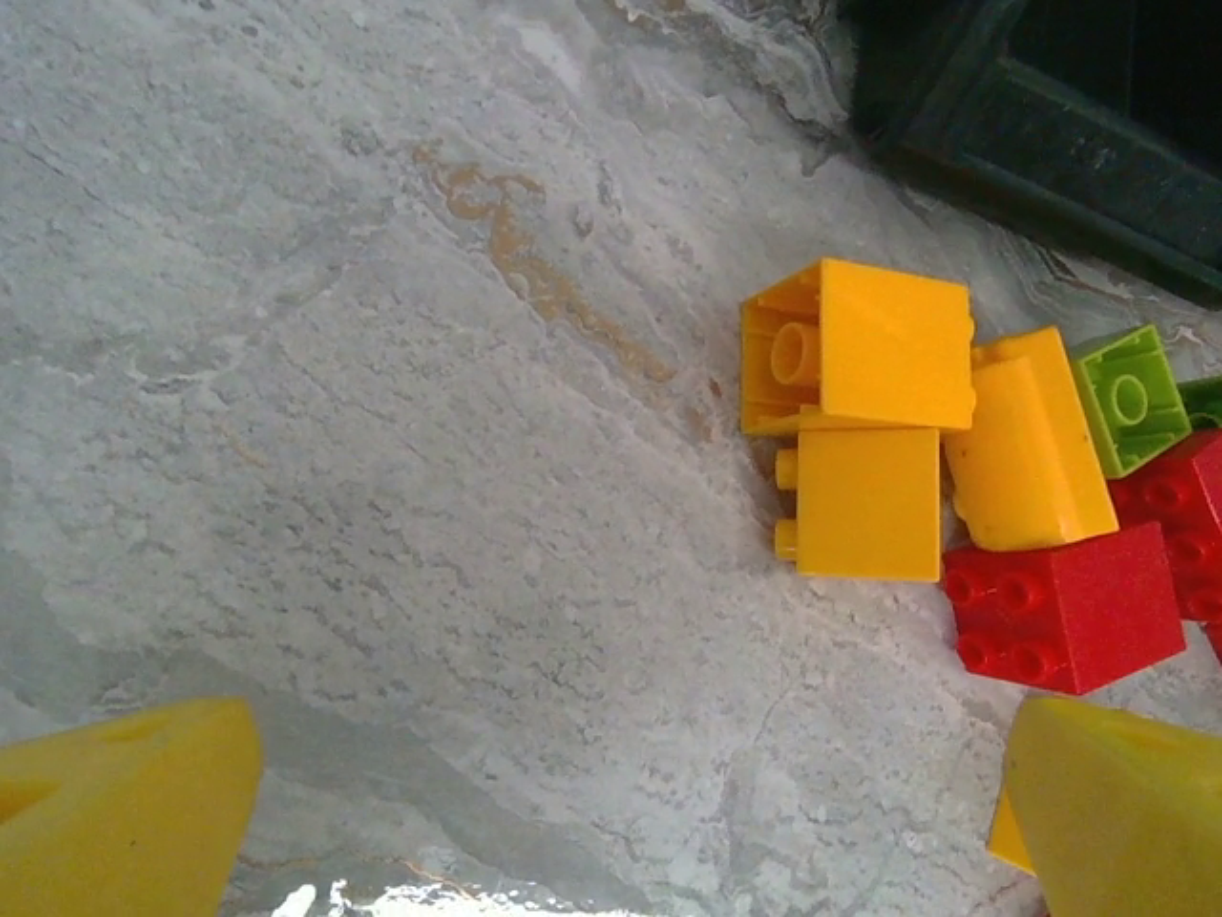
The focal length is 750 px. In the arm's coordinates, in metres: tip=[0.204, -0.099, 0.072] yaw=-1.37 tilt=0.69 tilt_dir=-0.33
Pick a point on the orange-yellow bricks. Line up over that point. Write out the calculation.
Orange-yellow bricks: pixel (860, 344)
Where the gripper would land: (513, 675)
Offset right in the picture ≈ 0.061 m
Offset up in the picture ≈ 0.065 m
Picture right, in the arm's axes = (cos(yaw), sin(yaw)) = (cos(-1.37), sin(-1.37)) = (0.199, -0.980)
Picture up, in the arm's axes = (-sin(yaw), cos(yaw)) = (0.980, 0.199)
Move = offset right · picture right + offset up · picture up = 0.061 · (0.199, -0.980) + 0.065 · (0.980, 0.199) = (0.076, -0.047) m
New position = tip + move = (0.204, -0.099) + (0.076, -0.047) = (0.280, -0.146) m
Distance to move = √(0.076² + (-0.047)²) = 0.089 m
Lined up already (within 0.02 m)? 0.089 ≥ 0.02, so no
